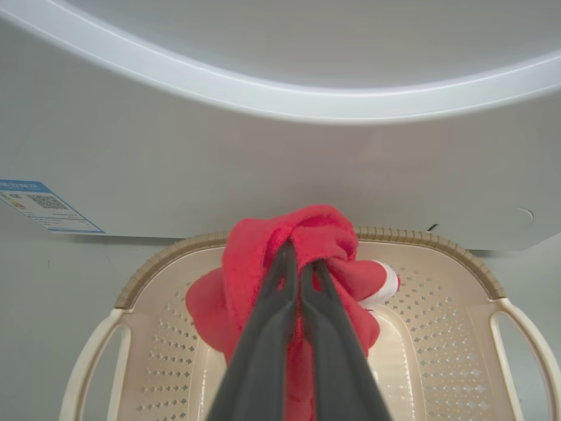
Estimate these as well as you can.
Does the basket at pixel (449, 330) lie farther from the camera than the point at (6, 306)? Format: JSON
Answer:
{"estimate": false}
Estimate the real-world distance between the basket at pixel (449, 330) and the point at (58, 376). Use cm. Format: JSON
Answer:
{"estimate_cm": 36.7}
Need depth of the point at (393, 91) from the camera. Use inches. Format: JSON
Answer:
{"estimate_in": 6.6}
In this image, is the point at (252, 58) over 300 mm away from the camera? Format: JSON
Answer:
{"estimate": false}
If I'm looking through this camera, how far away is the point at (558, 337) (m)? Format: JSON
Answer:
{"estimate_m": 0.300}
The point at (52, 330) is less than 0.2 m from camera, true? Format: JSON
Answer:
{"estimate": false}
